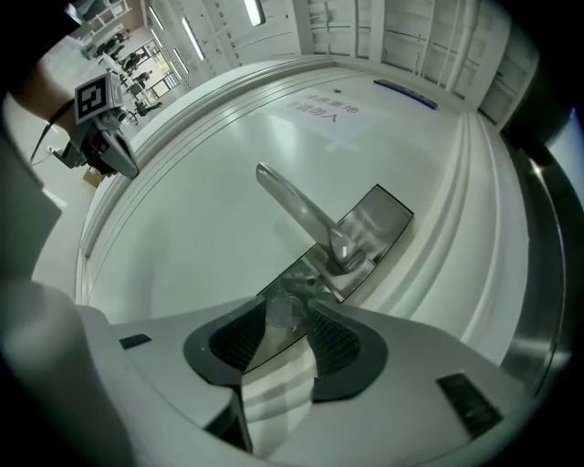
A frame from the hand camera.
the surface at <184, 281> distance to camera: 172 millimetres
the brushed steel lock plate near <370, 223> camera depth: 162 millimetres
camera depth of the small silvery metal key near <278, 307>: 139 millimetres
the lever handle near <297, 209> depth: 110 millimetres
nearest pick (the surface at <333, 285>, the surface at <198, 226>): the surface at <333, 285>
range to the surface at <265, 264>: 166 millimetres
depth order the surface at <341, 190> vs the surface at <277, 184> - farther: the surface at <341, 190>
